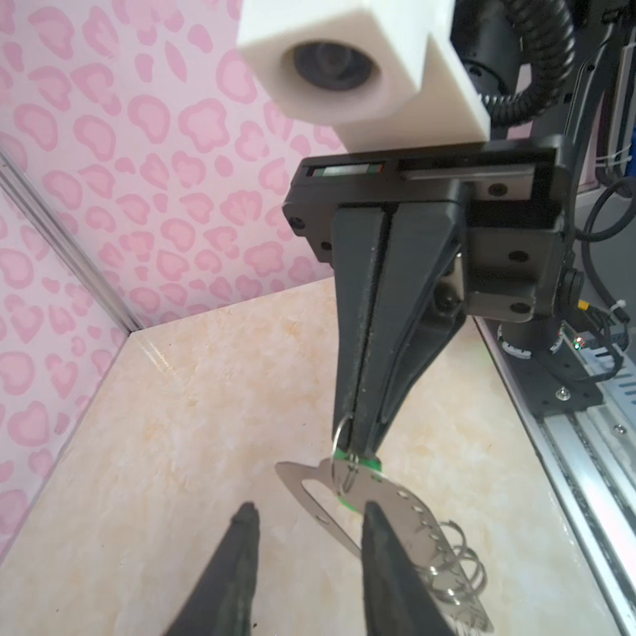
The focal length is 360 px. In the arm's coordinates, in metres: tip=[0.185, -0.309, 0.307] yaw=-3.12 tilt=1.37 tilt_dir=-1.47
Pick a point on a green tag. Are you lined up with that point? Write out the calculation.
Green tag: pixel (369, 464)
Going straight down, the gripper lands: below the image
Gap right in the image ≈ 0.017 m
Gap up in the image ≈ 0.024 m
Image right, in the arm's axes = (cos(yaw), sin(yaw)) = (cos(-3.12), sin(-3.12)) = (-1.000, -0.022)
Image up, in the arm's axes = (-sin(yaw), cos(yaw)) = (0.022, -1.000)
Move = gap right · image right + gap up · image up = 0.017 · (-1.000, -0.022) + 0.024 · (0.022, -1.000) = (-0.016, -0.024) m
Target = tip + move = (0.185, -0.309) + (-0.016, -0.024) = (0.169, -0.333) m
Distance to move = √((-0.016)² + (-0.024)²) = 0.029 m
Lined up (within 0.02 m)? 0.029 ≥ 0.02, so no
